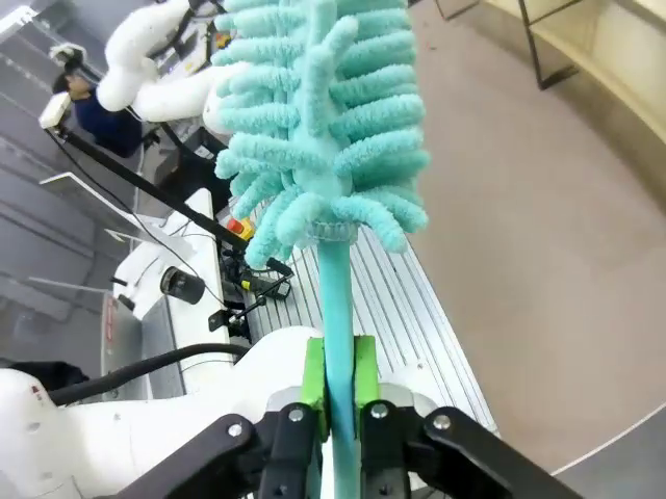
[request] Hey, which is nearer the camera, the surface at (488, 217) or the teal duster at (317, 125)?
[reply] Going with the teal duster at (317, 125).
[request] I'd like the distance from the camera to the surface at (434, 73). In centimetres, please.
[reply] 81.5 cm from the camera.
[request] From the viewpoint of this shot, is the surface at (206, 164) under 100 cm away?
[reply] No
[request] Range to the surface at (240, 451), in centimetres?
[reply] I'd estimate 8.8 cm.
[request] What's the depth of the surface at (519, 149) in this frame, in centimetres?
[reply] Approximately 62.2 cm.
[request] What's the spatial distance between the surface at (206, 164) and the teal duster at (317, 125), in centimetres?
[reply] roughly 238.1 cm
